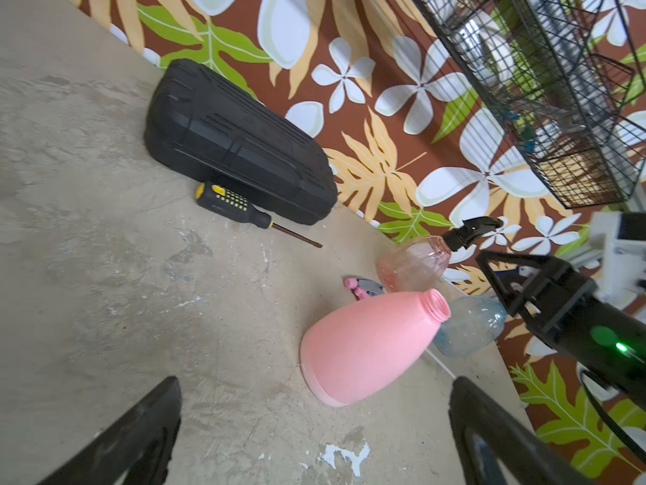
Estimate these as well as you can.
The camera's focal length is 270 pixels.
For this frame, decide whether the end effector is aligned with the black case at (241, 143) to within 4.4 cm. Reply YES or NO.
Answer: NO
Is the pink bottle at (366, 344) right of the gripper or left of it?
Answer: right
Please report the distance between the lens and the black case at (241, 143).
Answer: 30.3 cm
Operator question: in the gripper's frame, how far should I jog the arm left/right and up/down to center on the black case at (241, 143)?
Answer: left 8.4 cm and up 4.1 cm
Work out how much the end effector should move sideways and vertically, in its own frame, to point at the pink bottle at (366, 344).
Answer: right 4.4 cm and down 9.5 cm
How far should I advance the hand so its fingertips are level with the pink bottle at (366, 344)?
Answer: 11.0 cm
